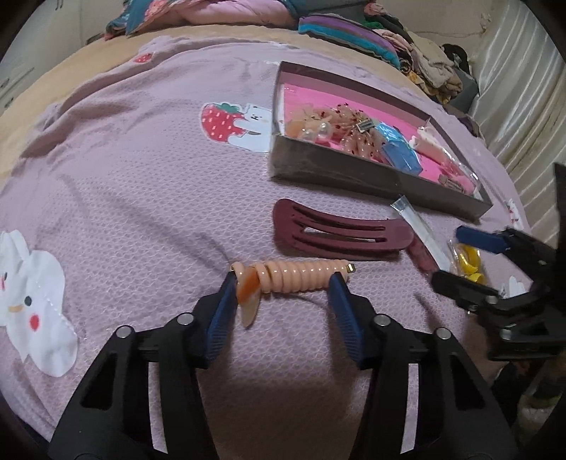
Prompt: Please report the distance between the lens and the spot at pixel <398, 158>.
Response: 19.1cm

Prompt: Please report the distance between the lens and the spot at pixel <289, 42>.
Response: 55.0cm

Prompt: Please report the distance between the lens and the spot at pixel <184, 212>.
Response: 13.3cm

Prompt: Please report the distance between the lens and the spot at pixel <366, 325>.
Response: 7.7cm

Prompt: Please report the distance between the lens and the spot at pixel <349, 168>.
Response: 16.0cm

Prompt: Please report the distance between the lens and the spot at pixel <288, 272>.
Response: 11.9cm

